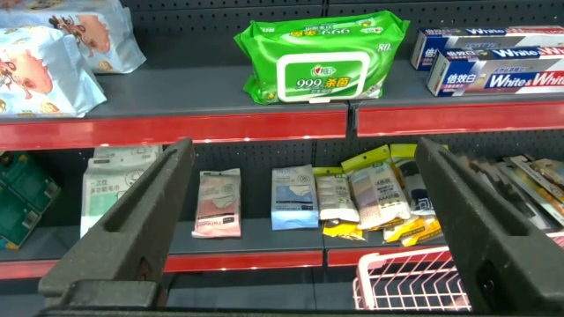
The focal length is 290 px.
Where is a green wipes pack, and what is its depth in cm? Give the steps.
Position in the image: (322, 58)
Endpoints: (253, 64), (394, 53)
Span in pixels = √((394 - 253)² + (64 - 53)²) = 141 px
Physical span ≈ 16.7 cm
Depth = focal length · physical span / span in pixels = 290 · 16.7 / 141 = 34.3 cm
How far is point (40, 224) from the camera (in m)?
0.795
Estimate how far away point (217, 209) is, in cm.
73.0
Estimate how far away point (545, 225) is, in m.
0.693
